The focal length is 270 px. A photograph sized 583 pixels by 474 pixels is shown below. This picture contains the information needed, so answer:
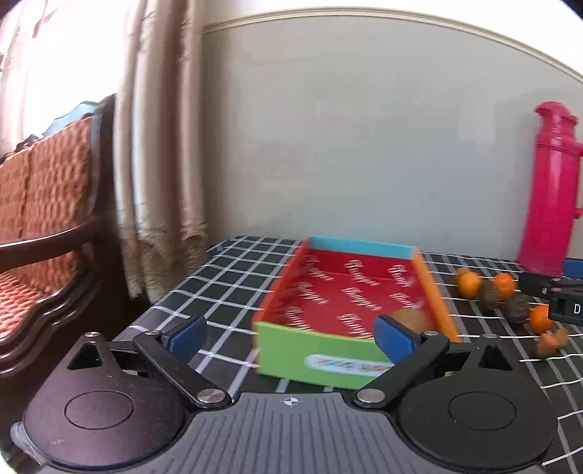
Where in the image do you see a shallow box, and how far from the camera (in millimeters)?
(317, 356), 199 millimeters

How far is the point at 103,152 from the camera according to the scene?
528mm

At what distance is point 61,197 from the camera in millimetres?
542

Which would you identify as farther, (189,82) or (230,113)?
(230,113)

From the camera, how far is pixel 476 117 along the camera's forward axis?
1.453 feet

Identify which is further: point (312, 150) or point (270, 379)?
point (312, 150)

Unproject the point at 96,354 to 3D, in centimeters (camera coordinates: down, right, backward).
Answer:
(3.7, -7.1, -7.5)

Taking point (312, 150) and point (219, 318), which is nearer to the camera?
point (219, 318)

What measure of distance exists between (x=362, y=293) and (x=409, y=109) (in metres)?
0.404

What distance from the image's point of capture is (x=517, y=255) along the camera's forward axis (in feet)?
1.637

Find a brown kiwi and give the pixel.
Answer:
(410,319)

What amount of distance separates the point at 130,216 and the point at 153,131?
189mm

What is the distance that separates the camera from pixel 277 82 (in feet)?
1.719

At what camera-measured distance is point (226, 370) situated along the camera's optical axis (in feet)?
0.751

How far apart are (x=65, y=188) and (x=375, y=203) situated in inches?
31.57

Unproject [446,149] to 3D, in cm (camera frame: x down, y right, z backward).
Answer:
(-22.0, 33.3, -48.6)

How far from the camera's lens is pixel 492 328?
0.275 meters

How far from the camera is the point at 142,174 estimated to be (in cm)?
48.7

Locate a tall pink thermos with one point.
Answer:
(550, 193)

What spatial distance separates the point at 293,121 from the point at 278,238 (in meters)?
0.271
